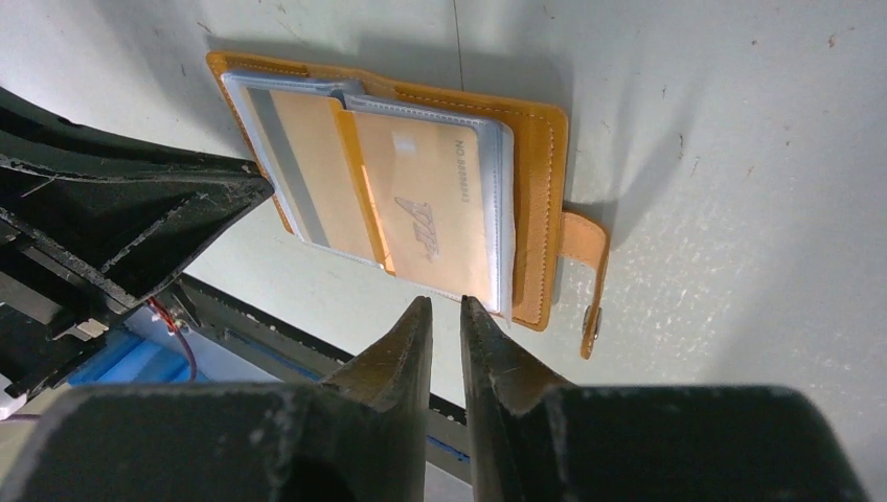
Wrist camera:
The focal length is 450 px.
So if I just push forward from here, do I pass within 0.02 m of the card holder at (555, 232)? (yes/no) No.
How far does the gold credit card at (419, 154) sit to either side of the jaws (m)? Left: 0.009 m.
Forward distance along the gripper's axis, fingertips to the gold credit card at (419, 154) (m)? 0.043 m.
